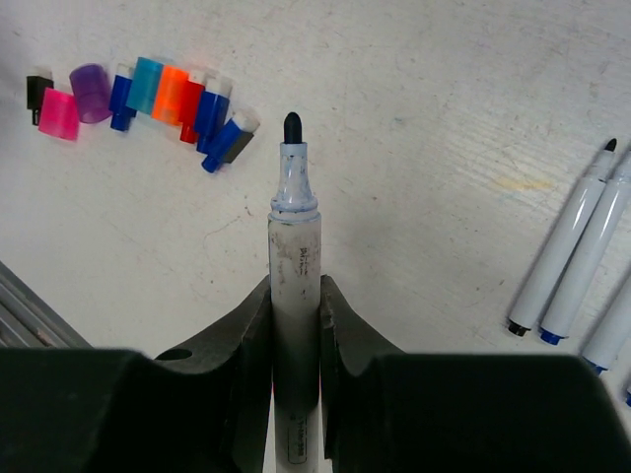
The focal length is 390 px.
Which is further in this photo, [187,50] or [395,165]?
[187,50]

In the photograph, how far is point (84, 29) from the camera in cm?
26.2

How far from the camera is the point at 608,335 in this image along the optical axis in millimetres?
155

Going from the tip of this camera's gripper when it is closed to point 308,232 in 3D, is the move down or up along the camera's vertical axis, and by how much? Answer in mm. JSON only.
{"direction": "up", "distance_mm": 19}

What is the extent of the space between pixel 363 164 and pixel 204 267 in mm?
117

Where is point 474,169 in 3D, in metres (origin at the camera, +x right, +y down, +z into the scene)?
(0.072, -0.033, 0.175)

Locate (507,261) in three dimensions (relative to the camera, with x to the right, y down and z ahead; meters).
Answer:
(0.086, 0.009, 0.173)

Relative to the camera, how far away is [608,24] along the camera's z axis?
0.498 feet

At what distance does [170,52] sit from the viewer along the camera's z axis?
23.6 centimetres

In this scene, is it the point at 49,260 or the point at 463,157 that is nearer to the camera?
the point at 463,157

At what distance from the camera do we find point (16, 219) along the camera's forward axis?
1.015 ft

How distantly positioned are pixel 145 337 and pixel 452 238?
21.0cm

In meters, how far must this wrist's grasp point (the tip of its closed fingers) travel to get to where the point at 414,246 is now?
0.068

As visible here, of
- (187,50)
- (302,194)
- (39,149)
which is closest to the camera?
(302,194)

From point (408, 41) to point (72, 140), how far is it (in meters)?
0.236

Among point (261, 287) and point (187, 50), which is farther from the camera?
point (187, 50)

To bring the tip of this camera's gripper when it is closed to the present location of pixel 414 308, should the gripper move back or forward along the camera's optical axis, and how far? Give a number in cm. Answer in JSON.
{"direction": "forward", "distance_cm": 4.2}

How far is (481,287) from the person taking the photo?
0.584 ft

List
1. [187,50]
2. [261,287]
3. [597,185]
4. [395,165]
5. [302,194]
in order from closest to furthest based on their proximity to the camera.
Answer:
[302,194], [261,287], [597,185], [395,165], [187,50]

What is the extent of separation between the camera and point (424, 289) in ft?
0.617

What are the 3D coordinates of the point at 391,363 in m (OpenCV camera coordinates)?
(0.007, 0.011, 0.034)

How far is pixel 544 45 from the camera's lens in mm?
160

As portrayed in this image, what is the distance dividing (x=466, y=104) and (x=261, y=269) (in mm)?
136

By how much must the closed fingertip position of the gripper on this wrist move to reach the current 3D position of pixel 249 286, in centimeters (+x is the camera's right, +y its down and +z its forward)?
(-3.2, 0.9, 7.8)

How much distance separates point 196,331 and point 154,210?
8.3 centimetres

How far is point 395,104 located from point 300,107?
0.051 metres

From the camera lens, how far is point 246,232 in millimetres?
225
